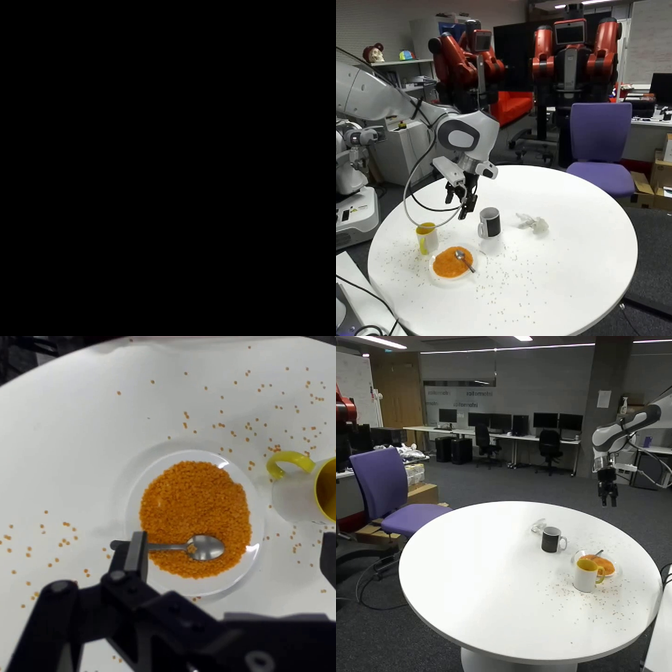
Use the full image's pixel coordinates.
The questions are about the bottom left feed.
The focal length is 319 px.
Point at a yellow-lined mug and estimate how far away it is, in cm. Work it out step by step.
Location: (307, 493)
Endpoints: (317, 523), (322, 460)
Apparent span = √((322 − 317)² + (523 − 460)²) = 63 px
True span ≈ 7.7 cm
Distance = focal length × true span / apparent span = 319 × 7.7 / 63 = 39.0 cm
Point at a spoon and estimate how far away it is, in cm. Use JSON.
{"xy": [204, 547], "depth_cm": 41.5}
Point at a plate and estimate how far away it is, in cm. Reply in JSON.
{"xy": [203, 587], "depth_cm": 41.2}
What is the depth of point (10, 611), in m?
0.38
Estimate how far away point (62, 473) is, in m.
0.40
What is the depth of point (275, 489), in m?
0.44
